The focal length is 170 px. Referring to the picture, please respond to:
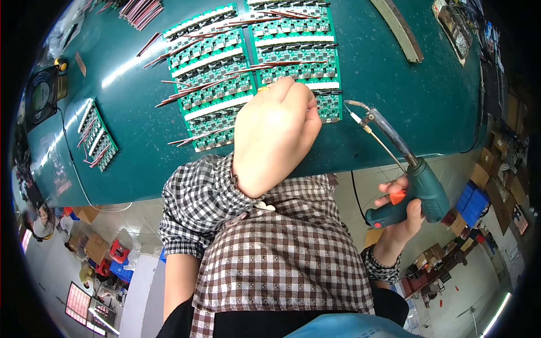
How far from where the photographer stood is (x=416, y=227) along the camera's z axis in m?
0.165

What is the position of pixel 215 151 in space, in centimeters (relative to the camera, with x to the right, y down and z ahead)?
(-8.7, -2.9, 23.7)

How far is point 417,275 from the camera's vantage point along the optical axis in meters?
2.106

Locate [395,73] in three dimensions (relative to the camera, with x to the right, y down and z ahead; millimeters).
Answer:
(181, -149, 182)

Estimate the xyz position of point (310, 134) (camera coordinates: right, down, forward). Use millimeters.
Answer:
(37, -40, 182)

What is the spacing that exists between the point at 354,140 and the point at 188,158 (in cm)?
25.5

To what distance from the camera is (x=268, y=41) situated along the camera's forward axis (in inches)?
6.27

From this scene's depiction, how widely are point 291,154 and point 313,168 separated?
110 millimetres

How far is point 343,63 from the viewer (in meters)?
0.181

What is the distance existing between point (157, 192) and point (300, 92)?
31.5cm

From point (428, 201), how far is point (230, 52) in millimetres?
295

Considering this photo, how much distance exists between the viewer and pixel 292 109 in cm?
14.4

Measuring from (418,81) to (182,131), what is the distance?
38.5cm

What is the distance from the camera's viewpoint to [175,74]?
166 millimetres

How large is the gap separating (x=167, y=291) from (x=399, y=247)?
365 millimetres

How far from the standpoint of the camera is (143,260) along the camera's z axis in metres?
1.306

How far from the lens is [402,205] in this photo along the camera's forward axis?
193 millimetres

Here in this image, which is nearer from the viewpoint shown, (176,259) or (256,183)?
(256,183)

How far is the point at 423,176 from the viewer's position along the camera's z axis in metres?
0.143

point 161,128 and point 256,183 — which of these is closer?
point 256,183
